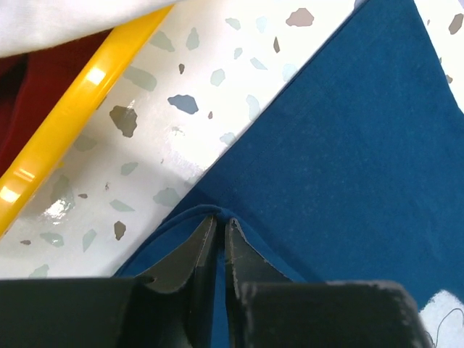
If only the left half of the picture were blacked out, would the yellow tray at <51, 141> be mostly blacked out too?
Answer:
yes
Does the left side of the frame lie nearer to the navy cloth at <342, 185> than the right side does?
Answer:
no
